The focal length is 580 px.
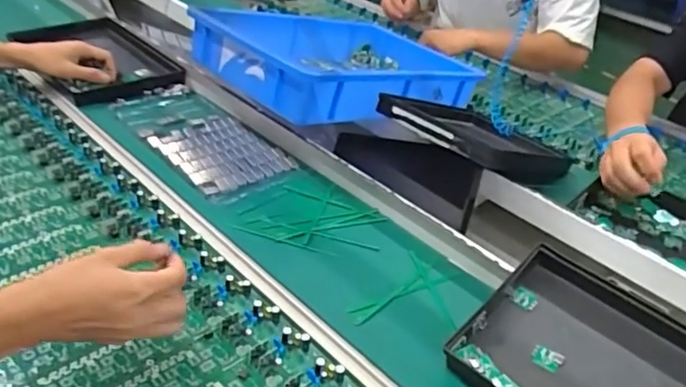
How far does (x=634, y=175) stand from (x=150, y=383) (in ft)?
2.107

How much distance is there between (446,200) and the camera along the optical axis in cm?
82.2

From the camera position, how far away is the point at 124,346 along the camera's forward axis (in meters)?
0.558

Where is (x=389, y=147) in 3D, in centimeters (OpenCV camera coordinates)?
(6.9, -6.8, 87.0)

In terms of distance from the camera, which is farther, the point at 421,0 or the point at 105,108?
the point at 421,0

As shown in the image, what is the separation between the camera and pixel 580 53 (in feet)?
3.737

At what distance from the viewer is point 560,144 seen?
3.328 ft

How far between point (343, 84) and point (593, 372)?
0.455m

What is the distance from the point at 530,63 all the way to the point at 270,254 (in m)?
0.792

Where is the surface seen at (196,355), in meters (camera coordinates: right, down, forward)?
(-0.140, 0.155, 0.560)

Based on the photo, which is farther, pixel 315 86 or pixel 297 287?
pixel 315 86

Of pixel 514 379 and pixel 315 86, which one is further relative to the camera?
pixel 315 86

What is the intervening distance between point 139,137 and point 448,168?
454mm

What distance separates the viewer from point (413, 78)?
0.881 metres

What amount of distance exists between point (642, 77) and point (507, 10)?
398 millimetres

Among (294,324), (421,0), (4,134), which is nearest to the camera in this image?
(294,324)

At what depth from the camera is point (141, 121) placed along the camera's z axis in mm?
917

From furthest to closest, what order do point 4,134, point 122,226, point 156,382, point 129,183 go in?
1. point 4,134
2. point 129,183
3. point 122,226
4. point 156,382

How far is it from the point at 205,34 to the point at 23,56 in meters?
0.319

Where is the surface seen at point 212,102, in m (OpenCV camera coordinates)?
(-0.218, -0.153, 0.978)

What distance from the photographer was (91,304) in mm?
471

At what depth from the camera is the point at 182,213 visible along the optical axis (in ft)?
2.395

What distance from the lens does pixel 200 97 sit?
0.993 meters
